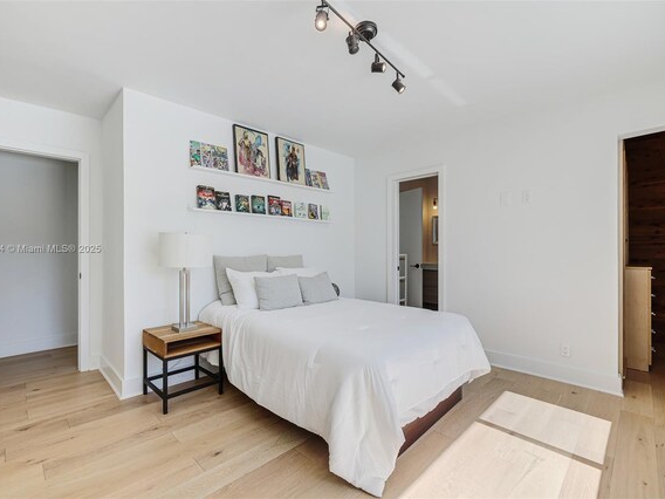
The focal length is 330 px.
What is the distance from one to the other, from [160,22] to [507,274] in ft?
11.6

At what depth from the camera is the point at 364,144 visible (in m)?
4.22

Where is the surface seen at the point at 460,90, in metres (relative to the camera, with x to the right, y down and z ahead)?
(1.07, -1.33, 2.81)

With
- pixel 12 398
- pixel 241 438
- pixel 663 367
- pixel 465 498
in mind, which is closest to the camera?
pixel 465 498

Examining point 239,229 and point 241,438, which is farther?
point 239,229

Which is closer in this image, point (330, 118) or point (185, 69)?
point (185, 69)

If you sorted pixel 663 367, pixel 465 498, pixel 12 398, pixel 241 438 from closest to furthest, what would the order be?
1. pixel 465 498
2. pixel 241 438
3. pixel 12 398
4. pixel 663 367

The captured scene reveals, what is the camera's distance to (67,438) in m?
2.08

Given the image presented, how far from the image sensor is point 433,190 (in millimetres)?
6289

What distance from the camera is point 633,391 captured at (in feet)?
9.26

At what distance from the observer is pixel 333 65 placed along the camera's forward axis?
2403mm

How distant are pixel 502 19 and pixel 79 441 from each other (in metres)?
3.62

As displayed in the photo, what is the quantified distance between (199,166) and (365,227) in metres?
2.41

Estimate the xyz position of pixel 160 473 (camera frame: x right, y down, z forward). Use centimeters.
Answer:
(-92, 121, 177)

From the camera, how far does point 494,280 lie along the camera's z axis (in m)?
3.51

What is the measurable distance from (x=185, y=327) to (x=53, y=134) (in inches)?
88.0

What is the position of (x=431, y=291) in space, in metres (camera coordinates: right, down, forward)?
(1.81, 0.76, 6.17)

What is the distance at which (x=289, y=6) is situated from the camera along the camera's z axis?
1835 mm

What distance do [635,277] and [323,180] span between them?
3.40 m

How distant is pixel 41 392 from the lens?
2725 mm

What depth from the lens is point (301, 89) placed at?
278 cm

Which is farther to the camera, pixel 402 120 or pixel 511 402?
pixel 402 120

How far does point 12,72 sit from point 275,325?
270 centimetres
